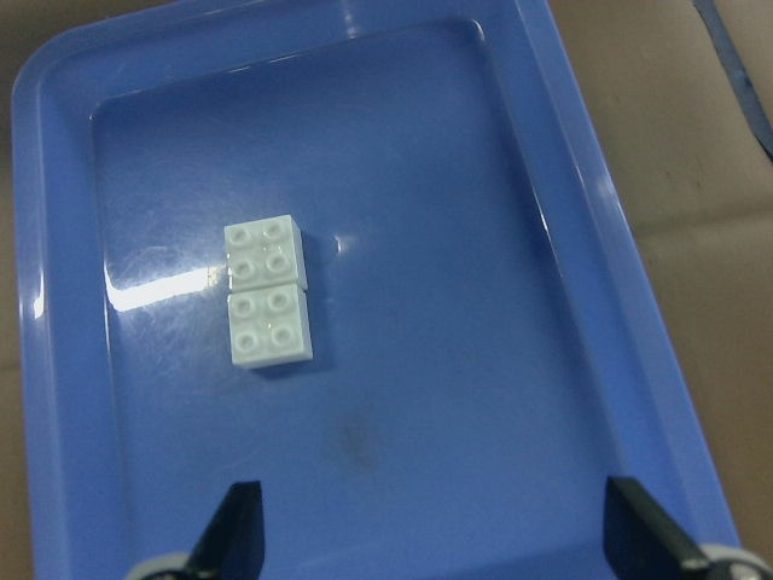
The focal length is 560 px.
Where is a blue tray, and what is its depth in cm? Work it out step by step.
Position in the image: (492, 371)
Opposite edges: (21, 294), (649, 287)
Apparent span = sqrt((649 - 21)^2 + (294 - 287)^2) = 628 px
Real span ≈ 27.1 cm
Distance = focal length * real span / apparent span = 560 * 27.1 / 628 = 24.2 cm
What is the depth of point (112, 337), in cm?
27.0
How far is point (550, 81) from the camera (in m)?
0.255
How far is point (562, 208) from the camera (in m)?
0.259
